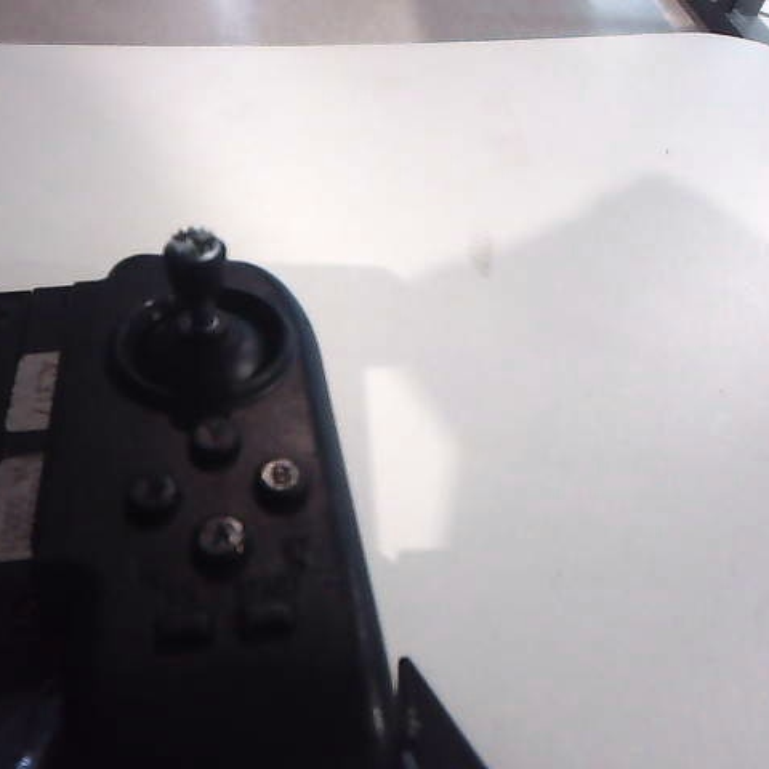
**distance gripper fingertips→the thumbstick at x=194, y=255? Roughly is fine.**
0.06 metres

